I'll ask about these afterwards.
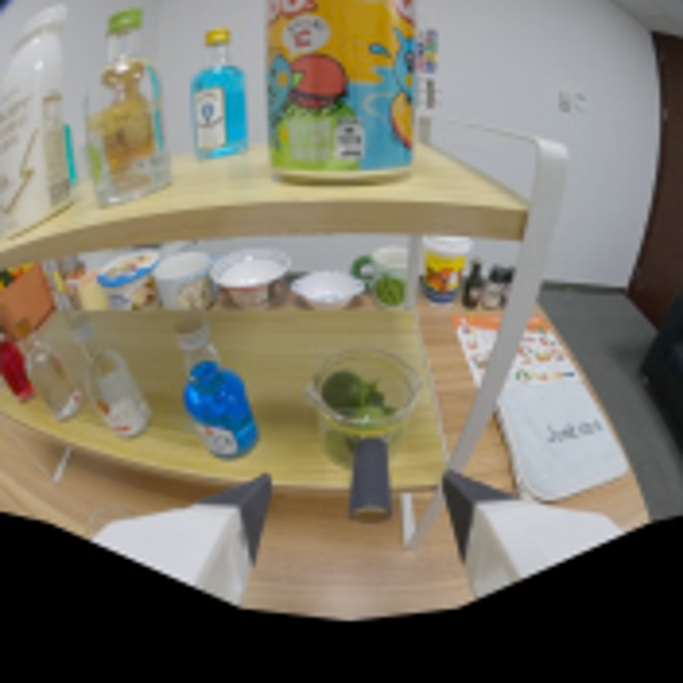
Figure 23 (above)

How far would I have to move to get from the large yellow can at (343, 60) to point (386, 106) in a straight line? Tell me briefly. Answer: Best guess: 20 mm.
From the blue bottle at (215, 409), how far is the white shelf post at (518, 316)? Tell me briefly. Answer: ~160 mm
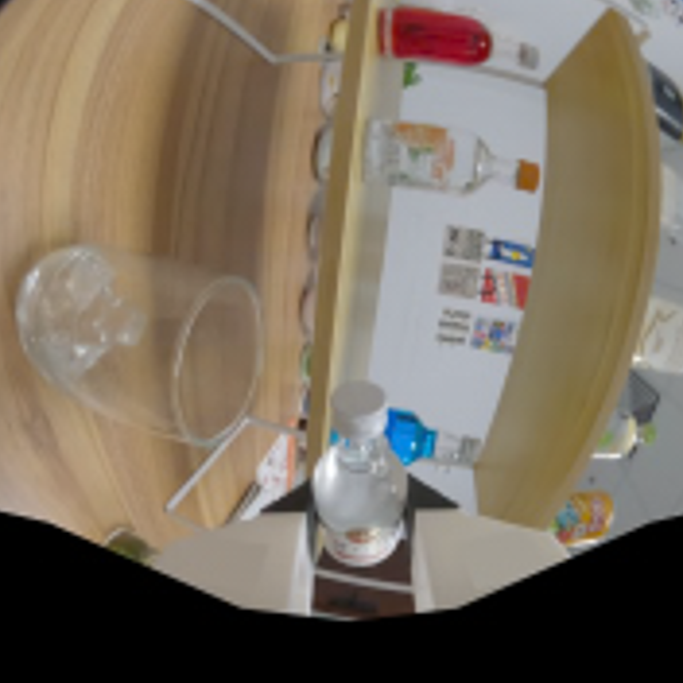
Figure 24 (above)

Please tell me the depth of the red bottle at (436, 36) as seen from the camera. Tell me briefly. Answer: Depth: 124 mm.
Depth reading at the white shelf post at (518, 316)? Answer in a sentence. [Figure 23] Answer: Its depth is about 108 mm.
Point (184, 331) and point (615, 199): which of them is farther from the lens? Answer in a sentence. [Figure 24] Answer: Point (615, 199) sits farther back.
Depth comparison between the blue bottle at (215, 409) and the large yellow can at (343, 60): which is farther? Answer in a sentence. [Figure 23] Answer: The more distant is the blue bottle.
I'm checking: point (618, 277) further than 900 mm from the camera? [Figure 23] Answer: yes
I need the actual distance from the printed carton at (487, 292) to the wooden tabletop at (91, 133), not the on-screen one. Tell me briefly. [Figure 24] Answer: Around 2005 mm.
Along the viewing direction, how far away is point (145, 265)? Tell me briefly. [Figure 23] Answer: 569 mm.
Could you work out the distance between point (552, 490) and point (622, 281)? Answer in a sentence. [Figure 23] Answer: I'd say 2775 mm.
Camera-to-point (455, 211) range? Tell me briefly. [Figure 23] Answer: Around 91 mm.
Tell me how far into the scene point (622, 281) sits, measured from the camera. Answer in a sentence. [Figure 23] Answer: That's 2034 mm.
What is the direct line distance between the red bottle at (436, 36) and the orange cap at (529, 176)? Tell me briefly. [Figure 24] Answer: Around 98 mm.
